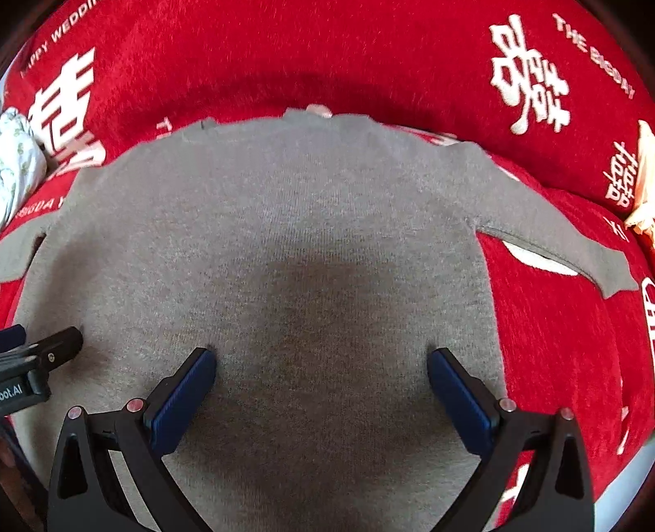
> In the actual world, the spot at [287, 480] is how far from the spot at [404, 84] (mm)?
Estimated: 358 mm.
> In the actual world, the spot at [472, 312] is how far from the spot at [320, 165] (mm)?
Estimated: 158 mm.
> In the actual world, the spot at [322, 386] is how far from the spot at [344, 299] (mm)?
Estimated: 43 mm.
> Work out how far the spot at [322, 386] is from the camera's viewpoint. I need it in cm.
Its depth is about 9.8 cm.
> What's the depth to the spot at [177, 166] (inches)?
Maybe 8.2 in.
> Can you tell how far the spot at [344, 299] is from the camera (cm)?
Estimated at 12.2 cm.
